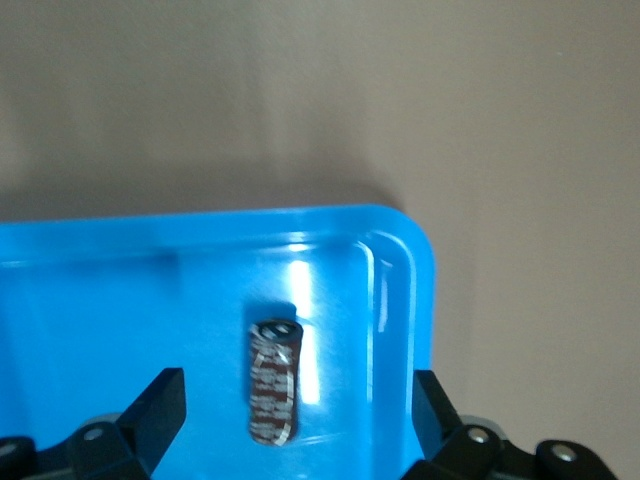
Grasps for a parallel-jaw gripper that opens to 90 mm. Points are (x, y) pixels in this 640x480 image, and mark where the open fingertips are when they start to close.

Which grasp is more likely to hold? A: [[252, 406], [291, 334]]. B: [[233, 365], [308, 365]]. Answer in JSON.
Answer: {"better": "B", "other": "too_narrow"}

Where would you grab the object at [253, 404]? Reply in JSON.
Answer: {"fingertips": [[227, 372], [314, 370]]}

